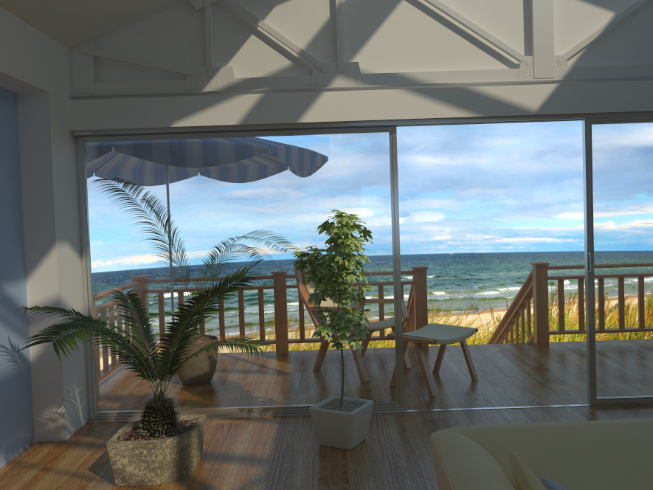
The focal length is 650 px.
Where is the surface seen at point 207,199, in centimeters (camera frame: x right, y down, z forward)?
(-82, -31, 452)

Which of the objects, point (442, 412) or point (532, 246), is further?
point (532, 246)

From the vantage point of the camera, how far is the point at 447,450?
204 centimetres

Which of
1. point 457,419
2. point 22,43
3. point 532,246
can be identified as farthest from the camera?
point 532,246

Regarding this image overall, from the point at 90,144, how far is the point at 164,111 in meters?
0.59

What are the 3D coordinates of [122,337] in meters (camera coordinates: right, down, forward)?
(-1.01, 0.46, 3.25)

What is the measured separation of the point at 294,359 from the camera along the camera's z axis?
4.58 meters

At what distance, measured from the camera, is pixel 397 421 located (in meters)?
4.33

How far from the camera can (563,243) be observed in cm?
1075

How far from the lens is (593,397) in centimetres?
450

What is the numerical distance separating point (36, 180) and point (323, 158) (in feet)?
6.07

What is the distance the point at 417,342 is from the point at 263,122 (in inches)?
78.5

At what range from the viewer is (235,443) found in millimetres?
4017

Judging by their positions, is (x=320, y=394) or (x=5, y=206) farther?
(x=320, y=394)

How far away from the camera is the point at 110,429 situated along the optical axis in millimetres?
4368

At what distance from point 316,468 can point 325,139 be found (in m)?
2.15

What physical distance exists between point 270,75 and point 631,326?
3.02m

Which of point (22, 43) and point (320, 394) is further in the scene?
point (320, 394)

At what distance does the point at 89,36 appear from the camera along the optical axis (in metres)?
4.35

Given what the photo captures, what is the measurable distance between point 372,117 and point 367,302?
4.14ft

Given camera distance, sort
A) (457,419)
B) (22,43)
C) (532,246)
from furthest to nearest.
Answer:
(532,246)
(457,419)
(22,43)

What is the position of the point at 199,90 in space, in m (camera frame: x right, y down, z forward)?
(-0.86, -1.05, 4.41)

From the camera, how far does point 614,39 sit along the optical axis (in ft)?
14.5
